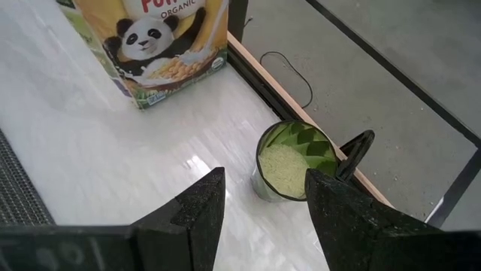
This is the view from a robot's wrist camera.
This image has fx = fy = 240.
In the photo, does the green cup at pixel column 292, row 162 appear to the left of the hand?
=> No.
Quick check: fingertips to the green cup at pixel column 292, row 162, along the approach axis, how far? Give it in meters.
=> 0.174
